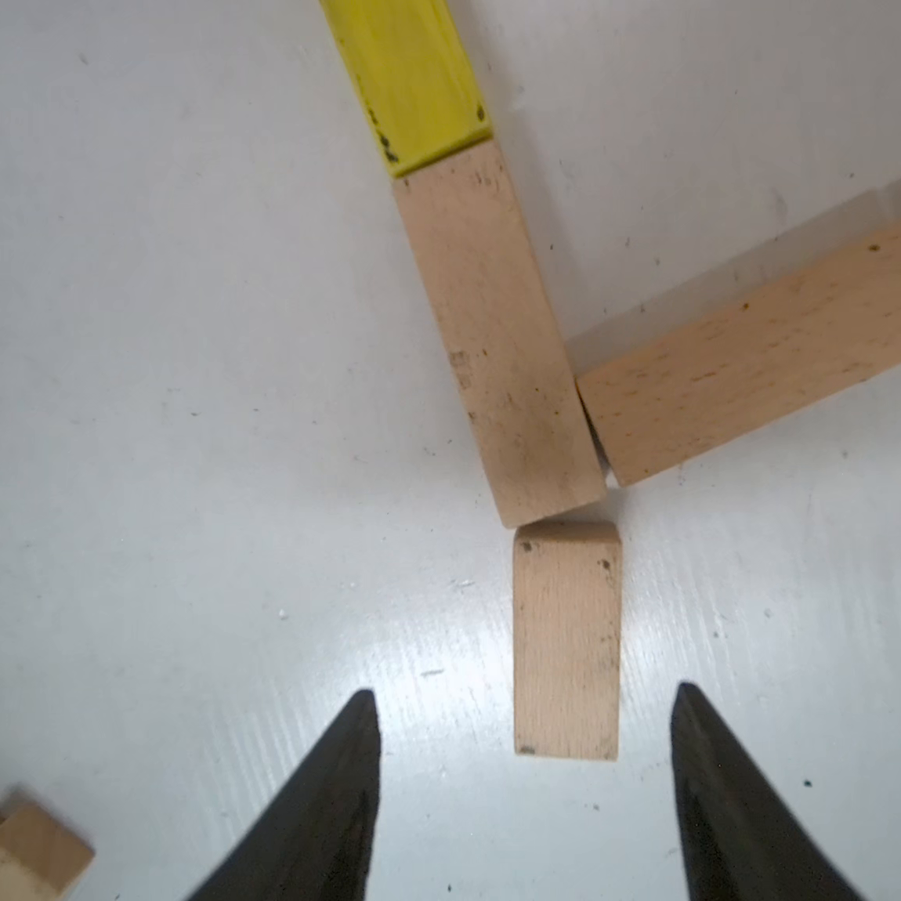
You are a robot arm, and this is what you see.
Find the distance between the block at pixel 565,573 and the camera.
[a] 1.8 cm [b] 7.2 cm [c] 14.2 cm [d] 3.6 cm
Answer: c
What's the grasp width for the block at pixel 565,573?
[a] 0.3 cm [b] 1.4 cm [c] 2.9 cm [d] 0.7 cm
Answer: c
